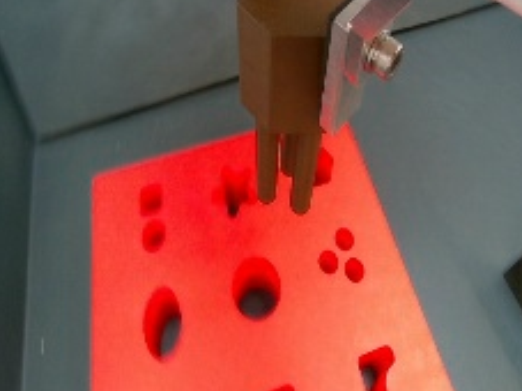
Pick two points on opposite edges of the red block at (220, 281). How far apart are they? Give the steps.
Physical size: about 23.4 cm
Endpoints: (93, 281), (408, 281)
Apparent size = 408 - 93 = 315 px
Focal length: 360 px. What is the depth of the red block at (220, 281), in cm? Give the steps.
Depth = focal length * physical size / apparent size = 360 * 23.4 / 315 = 26.7 cm
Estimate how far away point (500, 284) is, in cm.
32.1
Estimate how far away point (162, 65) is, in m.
0.397
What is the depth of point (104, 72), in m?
0.383
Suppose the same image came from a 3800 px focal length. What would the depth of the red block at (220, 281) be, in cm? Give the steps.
Depth = focal length * physical size / apparent size = 3800 * 23.4 / 315 = 282.3 cm
